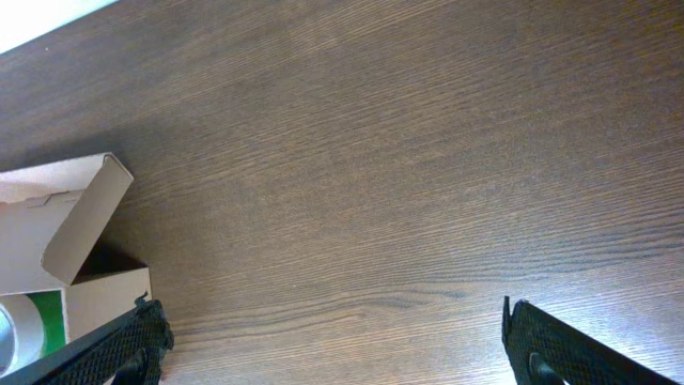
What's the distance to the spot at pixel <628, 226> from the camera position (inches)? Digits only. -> 11.9
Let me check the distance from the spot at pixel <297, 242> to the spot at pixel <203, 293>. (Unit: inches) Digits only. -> 4.9
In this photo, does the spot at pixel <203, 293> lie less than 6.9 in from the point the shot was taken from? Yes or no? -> No
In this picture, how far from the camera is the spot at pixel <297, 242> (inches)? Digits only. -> 14.3
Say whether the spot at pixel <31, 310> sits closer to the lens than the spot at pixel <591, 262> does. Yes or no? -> No
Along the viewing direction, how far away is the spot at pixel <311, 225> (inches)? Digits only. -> 14.2
